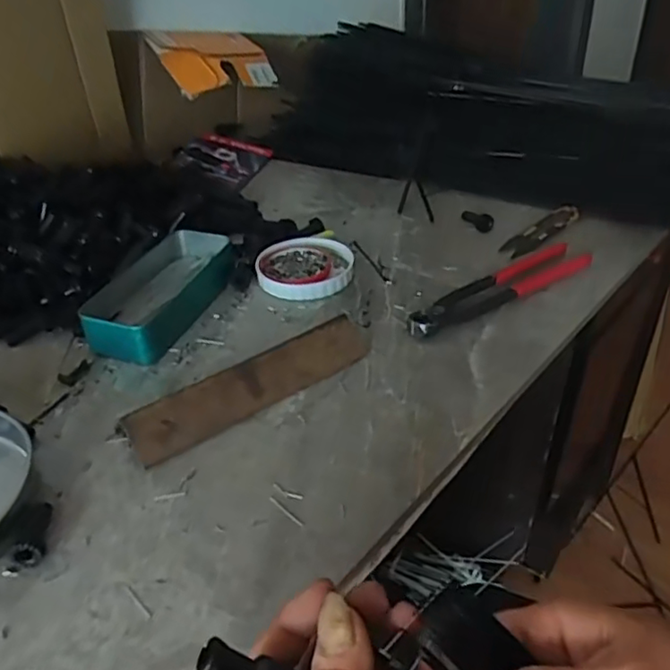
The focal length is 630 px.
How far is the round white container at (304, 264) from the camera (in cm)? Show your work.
Edges: (256, 275), (354, 263)
Physical span across the line of sight ≈ 9.1 cm
Span in the image = √((354 - 256)² + (275 - 263)²) = 99 px
Distance from the camera = focal length × physical span / span in the image = 630 × 9.1 / 99 = 57.9 cm
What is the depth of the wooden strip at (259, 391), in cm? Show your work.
Edges: (130, 445), (367, 333)
Physical span across the line of sight ≈ 18.3 cm
Span in the image = √((367 - 130)² + (445 - 333)²) = 262 px
Distance from the camera = focal length × physical span / span in the image = 630 × 18.3 / 262 = 44.0 cm
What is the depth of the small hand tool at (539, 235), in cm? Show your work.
Edges: (504, 252), (575, 206)
Physical span across the line of sight ≈ 8.4 cm
Span in the image = √((575 - 504)² + (252 - 206)²) = 85 px
Distance from the camera = focal length × physical span / span in the image = 630 × 8.4 / 85 = 62.3 cm
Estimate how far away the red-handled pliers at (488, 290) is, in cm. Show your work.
Edges: (411, 336), (586, 253)
Physical span across the line of sight ≈ 16.5 cm
Span in the image = √((586 - 411)² + (336 - 253)²) = 194 px
Distance from the camera = focal length × physical span / span in the image = 630 × 16.5 / 194 = 53.6 cm
